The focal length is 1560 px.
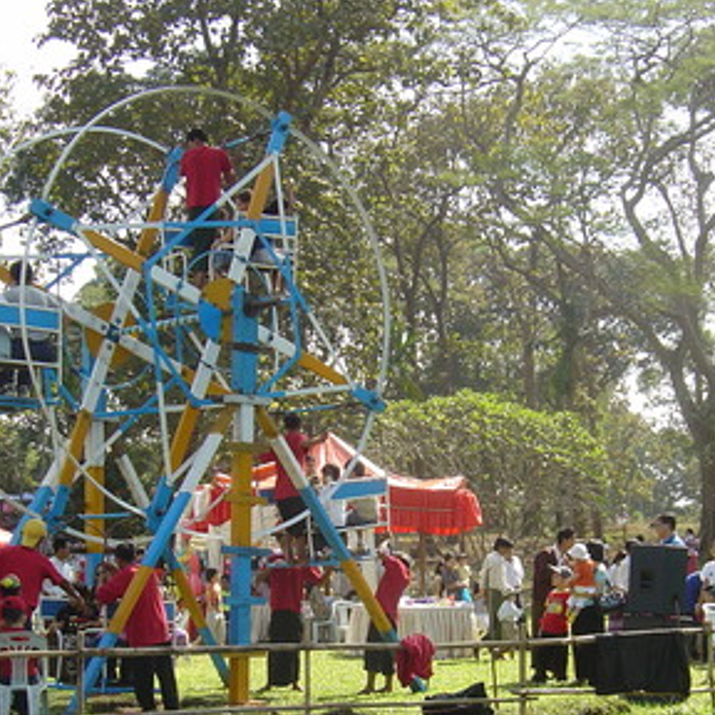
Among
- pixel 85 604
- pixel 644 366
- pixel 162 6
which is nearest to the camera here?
pixel 85 604

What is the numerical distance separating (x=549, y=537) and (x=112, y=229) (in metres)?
22.0

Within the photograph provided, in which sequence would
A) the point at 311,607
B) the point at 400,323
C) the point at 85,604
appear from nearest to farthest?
the point at 85,604
the point at 311,607
the point at 400,323

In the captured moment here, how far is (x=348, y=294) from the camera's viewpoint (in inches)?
1116

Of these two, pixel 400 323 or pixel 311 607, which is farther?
pixel 400 323

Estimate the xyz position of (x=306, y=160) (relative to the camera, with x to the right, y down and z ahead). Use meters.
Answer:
(-0.87, -3.39, 27.34)

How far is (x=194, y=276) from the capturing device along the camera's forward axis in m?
13.6

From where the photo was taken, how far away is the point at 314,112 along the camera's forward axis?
26.6 metres

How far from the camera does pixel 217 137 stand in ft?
84.4

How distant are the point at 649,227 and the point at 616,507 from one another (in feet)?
58.6

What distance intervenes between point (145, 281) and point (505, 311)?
104 ft

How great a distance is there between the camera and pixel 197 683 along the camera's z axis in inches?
605

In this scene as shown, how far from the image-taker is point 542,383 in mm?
39790

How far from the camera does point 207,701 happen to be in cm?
1312

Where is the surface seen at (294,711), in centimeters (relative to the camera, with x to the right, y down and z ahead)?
(-47, 261, 1139)

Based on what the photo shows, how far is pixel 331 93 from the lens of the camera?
27.4m

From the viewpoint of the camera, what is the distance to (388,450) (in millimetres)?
29671

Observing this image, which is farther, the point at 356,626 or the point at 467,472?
the point at 467,472

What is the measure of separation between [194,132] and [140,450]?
19.0 m

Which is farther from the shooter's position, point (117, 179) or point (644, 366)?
point (644, 366)

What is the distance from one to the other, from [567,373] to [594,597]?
22300 mm

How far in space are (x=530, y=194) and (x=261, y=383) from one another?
23742 mm

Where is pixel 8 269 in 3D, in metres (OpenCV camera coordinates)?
(-2.98, -0.74, 13.56)
